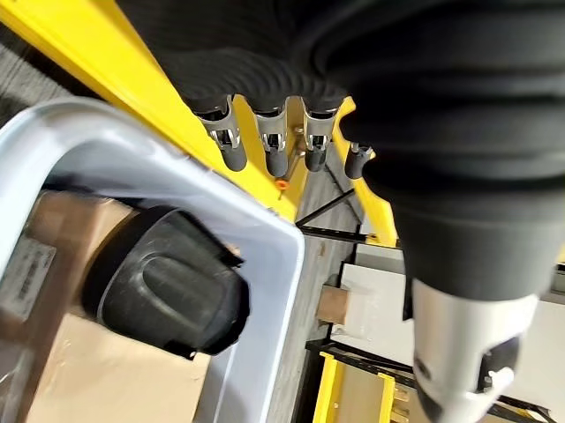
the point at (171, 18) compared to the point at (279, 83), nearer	point at (171, 18)
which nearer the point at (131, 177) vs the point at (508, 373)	point at (508, 373)
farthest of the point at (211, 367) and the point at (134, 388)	point at (211, 367)
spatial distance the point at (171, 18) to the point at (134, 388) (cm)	33.2
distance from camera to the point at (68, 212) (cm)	22.7
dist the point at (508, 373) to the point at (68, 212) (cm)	28.7
